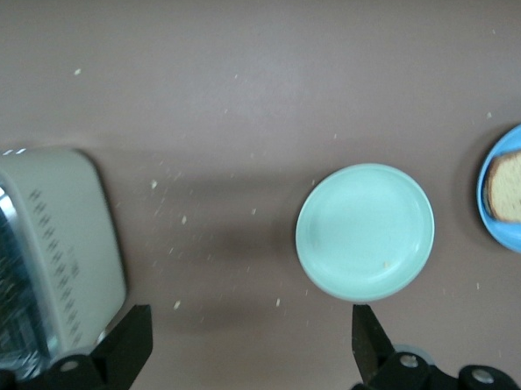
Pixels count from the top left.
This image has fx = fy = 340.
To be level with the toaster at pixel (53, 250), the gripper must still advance 16.9 cm.
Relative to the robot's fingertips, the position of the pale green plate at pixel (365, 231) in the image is higher.
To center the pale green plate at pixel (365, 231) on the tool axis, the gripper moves 14.2 cm right and 3.7 cm down.
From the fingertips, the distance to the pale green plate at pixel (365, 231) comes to 36.1 cm.
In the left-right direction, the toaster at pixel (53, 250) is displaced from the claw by 21.0 cm left.
